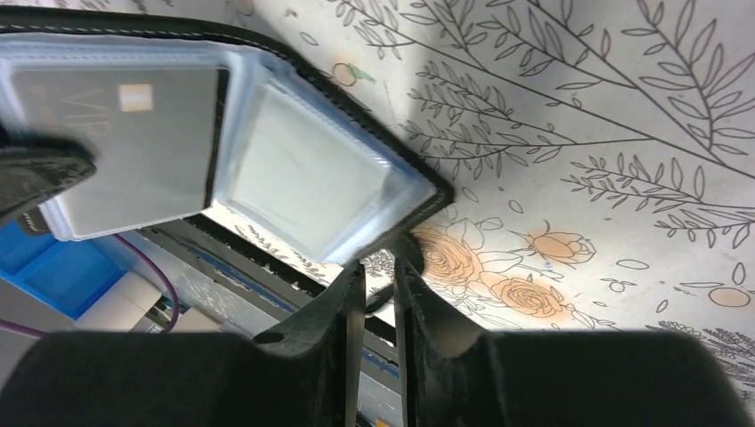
Input: Does the end effector need a leftward or rightward shift to align with the card holder near (300, 88)? Format: JSON
Output: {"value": "left"}
Input: Robot self-check: advance 5 centimetres in gripper direction; still short of the card holder near (300, 88)? Format: JSON
Output: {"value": false}
